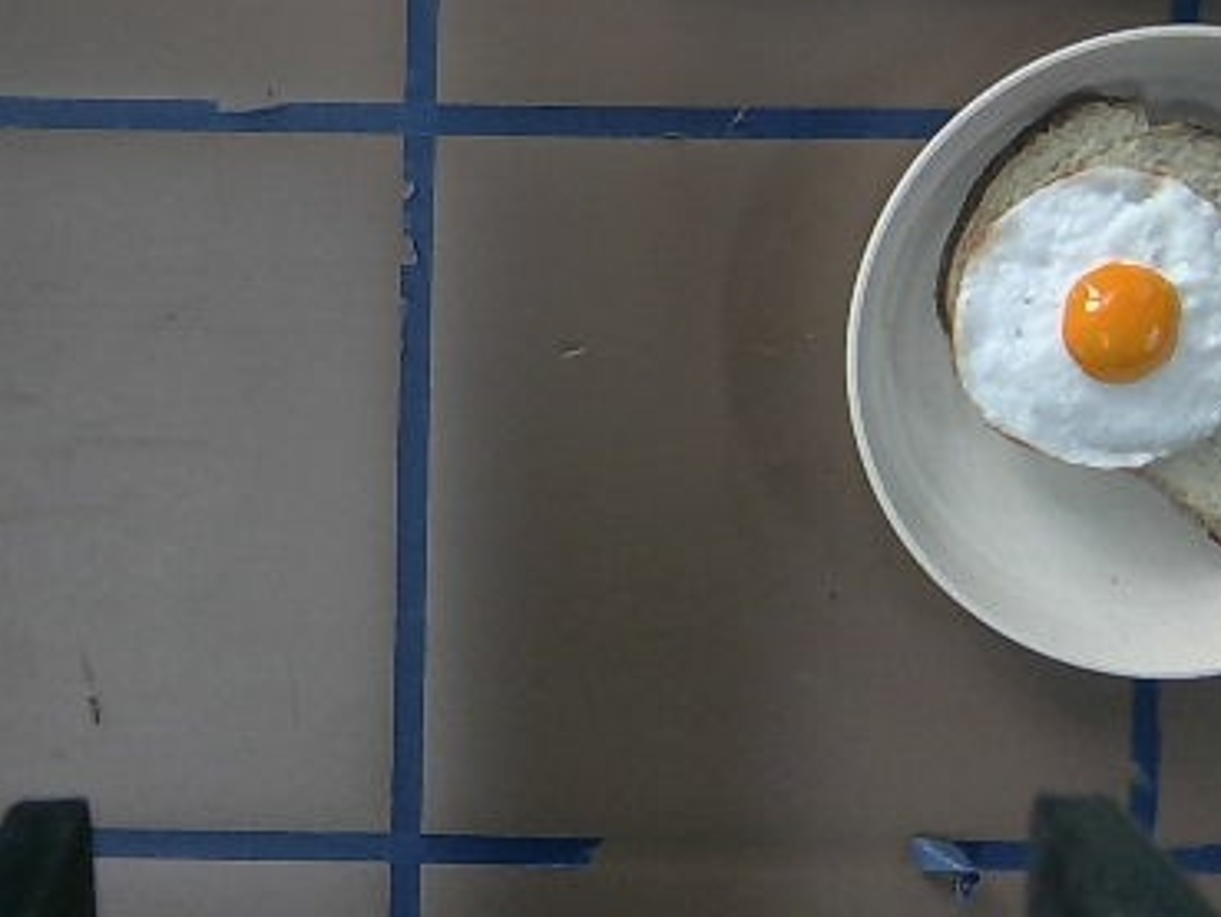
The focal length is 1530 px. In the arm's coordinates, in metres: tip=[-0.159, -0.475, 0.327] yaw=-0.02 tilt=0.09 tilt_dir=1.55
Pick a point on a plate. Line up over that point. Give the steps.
Plate: pixel (1077, 561)
Going straight down, the gripper lands at: (477, 437)
Gap right in the picture ≈ 0.191 m
Gap up in the picture ≈ -0.042 m
Picture right, in the arm's axes = (cos(yaw), sin(yaw)) = (cos(-0.02), sin(-0.02)) = (1.000, -0.020)
Picture up, in the arm's axes = (-sin(yaw), cos(yaw)) = (0.020, 1.000)
Move = gap right × picture right + gap up × picture up = 0.191 × (1.000, -0.020) + (-0.042) × (0.020, 1.000) = (0.190, -0.046) m
New position = tip + move = (-0.159, -0.475) + (0.190, -0.046) = (0.031, -0.521) m
Length of the move = √(0.190² + (-0.046)²) = 0.195 m
Lined up to begin with (within 0.02 m)? 0.195 ≥ 0.02, so no
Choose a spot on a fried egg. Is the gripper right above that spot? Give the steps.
Fried egg: pixel (1106, 306)
Going straight down, the gripper lands at: (477, 437)
Gap right in the picture ≈ 0.186 m
Gap up in the picture ≈ 0.041 m
Picture right, in the arm's axes = (cos(yaw), sin(yaw)) = (cos(-0.02), sin(-0.02)) = (1.000, -0.020)
Picture up, in the arm's axes = (-sin(yaw), cos(yaw)) = (0.020, 1.000)
Move = gap right × picture right + gap up × picture up = 0.186 × (1.000, -0.020) + 0.041 × (0.020, 1.000) = (0.187, 0.037) m
New position = tip + move = (-0.159, -0.475) + (0.187, 0.037) = (0.028, -0.438) m
Length of the move = √(0.187² + 0.037²) = 0.191 m
Lined up (within 0.02 m)? 0.191 ≥ 0.02, so no
